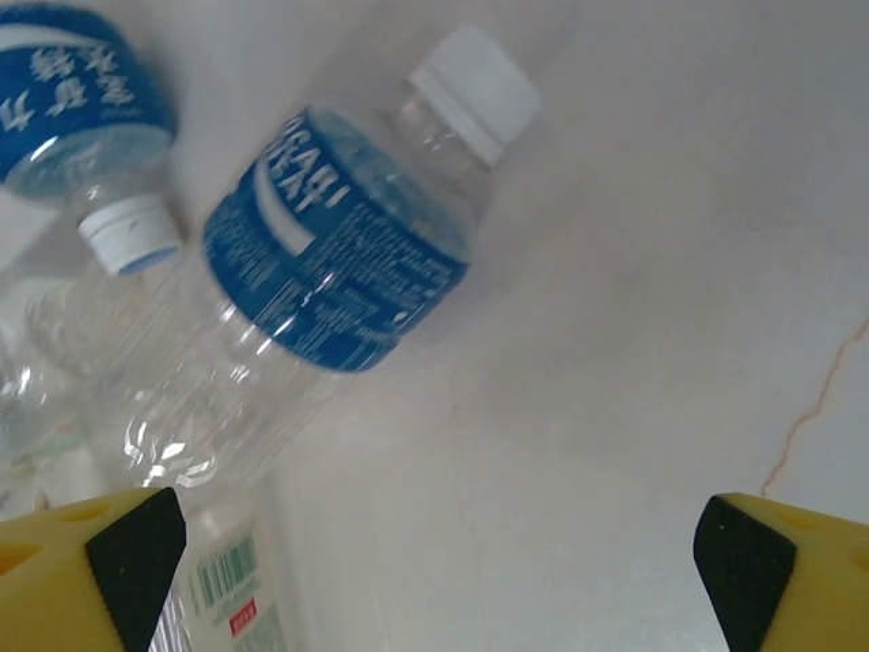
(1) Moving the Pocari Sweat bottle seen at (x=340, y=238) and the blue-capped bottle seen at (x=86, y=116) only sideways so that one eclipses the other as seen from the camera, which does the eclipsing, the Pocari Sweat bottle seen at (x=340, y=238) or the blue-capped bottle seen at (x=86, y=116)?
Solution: the Pocari Sweat bottle
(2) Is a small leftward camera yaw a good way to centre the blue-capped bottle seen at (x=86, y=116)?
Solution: yes
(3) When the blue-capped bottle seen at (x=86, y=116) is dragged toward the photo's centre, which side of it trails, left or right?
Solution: left
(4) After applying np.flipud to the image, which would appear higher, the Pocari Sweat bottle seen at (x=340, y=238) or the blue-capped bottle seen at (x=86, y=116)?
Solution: the Pocari Sweat bottle
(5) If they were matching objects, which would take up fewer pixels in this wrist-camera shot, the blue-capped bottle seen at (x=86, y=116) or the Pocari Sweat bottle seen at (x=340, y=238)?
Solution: the blue-capped bottle
